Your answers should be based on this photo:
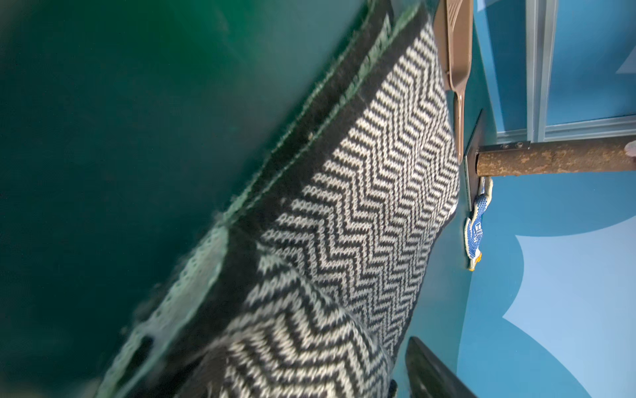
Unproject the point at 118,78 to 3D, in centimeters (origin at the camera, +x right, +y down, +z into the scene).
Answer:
(-6.7, -4.1, 7.6)

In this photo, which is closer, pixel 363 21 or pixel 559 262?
pixel 363 21

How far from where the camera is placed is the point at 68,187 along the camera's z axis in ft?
0.232

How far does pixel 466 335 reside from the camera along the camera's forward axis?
616 mm

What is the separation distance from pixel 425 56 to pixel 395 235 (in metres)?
0.128

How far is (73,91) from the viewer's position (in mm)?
69

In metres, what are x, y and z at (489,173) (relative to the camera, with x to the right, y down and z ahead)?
(0.342, -0.064, 0.435)

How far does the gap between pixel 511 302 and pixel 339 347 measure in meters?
0.694

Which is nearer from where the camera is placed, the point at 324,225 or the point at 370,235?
the point at 324,225

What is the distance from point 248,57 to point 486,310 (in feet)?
2.540

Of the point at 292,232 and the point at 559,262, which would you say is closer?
the point at 292,232

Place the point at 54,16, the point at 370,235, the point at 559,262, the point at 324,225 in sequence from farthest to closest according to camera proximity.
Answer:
the point at 559,262 > the point at 370,235 > the point at 324,225 > the point at 54,16

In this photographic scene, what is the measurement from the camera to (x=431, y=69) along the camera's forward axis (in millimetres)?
173

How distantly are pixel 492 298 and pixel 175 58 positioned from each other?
790 mm

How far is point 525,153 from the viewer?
39.0cm

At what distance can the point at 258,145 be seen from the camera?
0.368 feet

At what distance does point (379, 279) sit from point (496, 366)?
0.674 m

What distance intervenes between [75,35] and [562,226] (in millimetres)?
829

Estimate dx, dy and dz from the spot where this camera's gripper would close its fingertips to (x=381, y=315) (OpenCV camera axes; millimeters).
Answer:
(53, 29, 81)

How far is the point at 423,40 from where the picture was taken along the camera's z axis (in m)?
0.163

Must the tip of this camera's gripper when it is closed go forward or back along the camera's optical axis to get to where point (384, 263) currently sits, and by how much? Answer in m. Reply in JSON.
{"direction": "forward", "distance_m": 0.072}

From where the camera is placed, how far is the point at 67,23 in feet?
0.217

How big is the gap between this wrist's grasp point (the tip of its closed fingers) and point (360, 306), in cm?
7.1

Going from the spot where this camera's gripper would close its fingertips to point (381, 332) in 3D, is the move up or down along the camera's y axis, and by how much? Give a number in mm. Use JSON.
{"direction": "down", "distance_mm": 43}

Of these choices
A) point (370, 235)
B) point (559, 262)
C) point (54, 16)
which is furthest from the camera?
point (559, 262)

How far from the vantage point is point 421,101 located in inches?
6.76

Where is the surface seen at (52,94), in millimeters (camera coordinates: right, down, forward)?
(-78, -32, 66)
